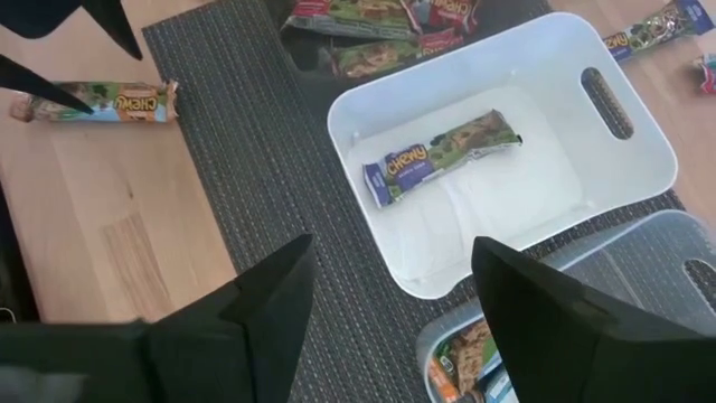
width (the white tray) ... 202 mm
depth of the white tray ... 300 mm
dist the Chewy bar near [408, 167] to the white tray near [523, 194] ... 101 mm
